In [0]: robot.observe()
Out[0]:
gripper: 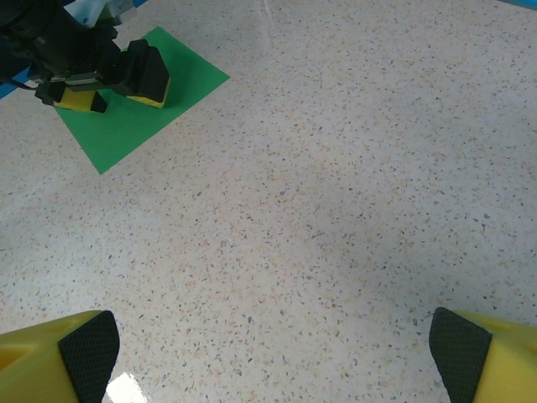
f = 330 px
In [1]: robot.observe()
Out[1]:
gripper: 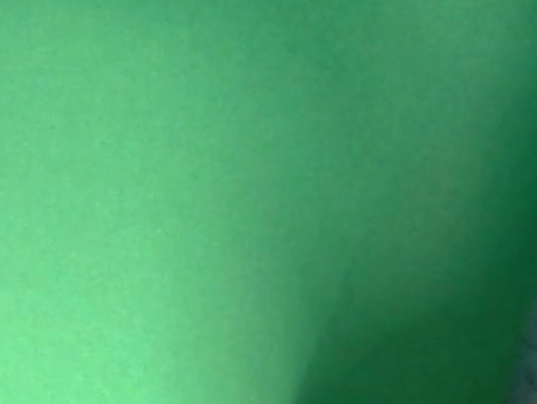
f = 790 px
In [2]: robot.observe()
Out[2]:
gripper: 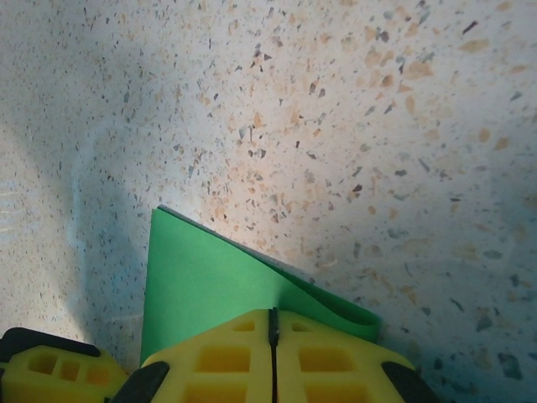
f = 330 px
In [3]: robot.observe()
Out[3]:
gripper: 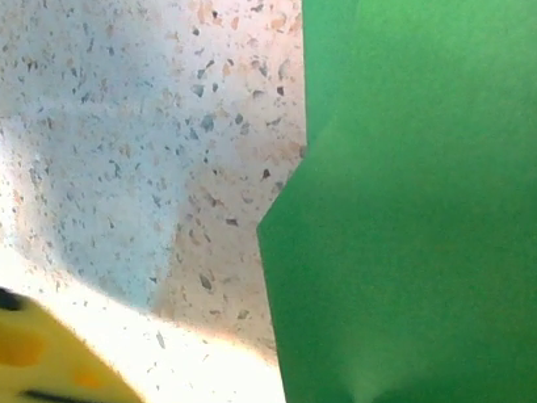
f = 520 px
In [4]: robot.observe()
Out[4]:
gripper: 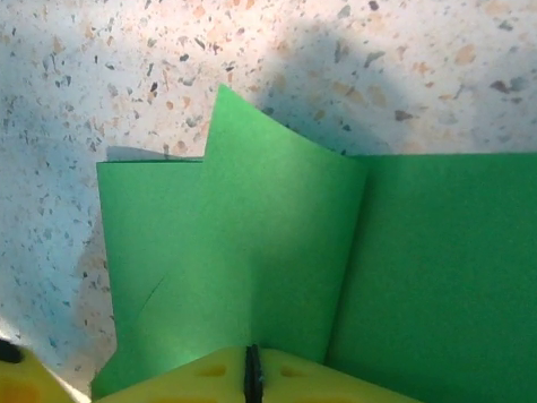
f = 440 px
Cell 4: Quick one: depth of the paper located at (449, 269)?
7.1 centimeters
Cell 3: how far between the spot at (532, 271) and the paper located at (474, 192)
1.3 centimeters
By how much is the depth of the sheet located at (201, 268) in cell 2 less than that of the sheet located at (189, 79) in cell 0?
31.0 centimeters
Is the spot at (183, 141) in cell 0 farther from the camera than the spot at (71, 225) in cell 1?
yes
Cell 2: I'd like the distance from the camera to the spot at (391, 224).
7.3 centimeters
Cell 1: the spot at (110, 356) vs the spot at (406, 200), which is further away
the spot at (110, 356)
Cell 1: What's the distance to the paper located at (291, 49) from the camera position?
9.2 centimeters
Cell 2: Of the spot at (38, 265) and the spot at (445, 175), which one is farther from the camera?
the spot at (38, 265)
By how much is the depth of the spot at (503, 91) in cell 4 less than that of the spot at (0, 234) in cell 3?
12.7 centimeters
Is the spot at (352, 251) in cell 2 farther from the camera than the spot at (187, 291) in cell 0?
no
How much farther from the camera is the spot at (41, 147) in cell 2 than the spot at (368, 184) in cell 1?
12.4 centimeters
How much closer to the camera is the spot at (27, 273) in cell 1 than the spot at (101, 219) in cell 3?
2.2 centimeters
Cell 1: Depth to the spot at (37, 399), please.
12.3 centimeters
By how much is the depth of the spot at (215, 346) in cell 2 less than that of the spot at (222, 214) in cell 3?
3.9 centimeters
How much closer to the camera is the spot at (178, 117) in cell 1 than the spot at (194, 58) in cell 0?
34.4 centimeters
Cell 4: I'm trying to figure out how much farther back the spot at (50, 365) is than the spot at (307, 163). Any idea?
5.8 centimeters
